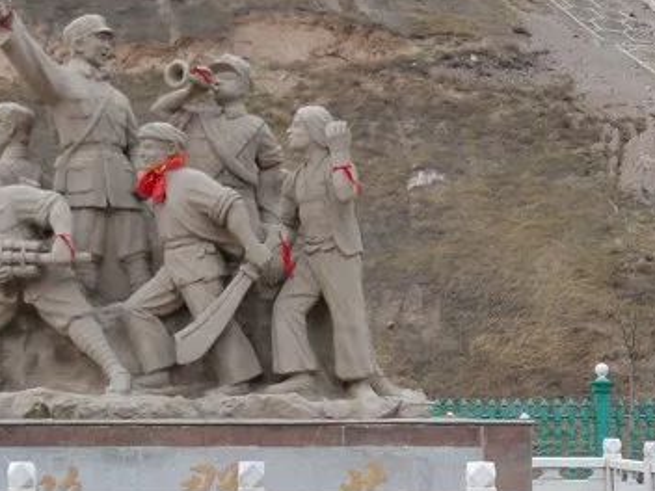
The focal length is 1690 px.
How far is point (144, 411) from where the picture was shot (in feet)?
35.4

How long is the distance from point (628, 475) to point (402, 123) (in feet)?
101

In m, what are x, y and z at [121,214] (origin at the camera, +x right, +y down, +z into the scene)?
(-1.48, -0.22, 12.07)

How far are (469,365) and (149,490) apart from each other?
2386cm

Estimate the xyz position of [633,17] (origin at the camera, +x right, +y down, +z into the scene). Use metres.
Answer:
(9.68, -7.24, 55.53)

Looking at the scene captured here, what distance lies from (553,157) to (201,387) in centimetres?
3147

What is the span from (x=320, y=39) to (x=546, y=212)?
9.93 meters

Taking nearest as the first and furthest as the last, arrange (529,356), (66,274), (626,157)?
(66,274) → (529,356) → (626,157)

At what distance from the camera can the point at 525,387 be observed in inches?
1290

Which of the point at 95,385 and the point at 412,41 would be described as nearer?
the point at 95,385

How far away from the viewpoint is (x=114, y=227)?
39.5 feet

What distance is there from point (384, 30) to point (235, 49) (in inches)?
161

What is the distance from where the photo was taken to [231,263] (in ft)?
38.5

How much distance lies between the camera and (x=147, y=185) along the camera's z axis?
11.6 meters

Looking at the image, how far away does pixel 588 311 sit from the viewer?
3508cm

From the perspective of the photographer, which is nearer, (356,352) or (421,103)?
(356,352)

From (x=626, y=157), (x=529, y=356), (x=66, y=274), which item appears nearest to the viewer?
(x=66, y=274)

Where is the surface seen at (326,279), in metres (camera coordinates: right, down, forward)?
(-0.01, 0.23, 11.46)

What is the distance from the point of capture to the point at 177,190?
1142cm

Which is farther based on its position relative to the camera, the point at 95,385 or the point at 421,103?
the point at 421,103

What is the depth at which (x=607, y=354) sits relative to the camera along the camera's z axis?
33.6 meters

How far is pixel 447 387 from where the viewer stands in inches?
1313

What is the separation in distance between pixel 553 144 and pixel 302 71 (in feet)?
23.1
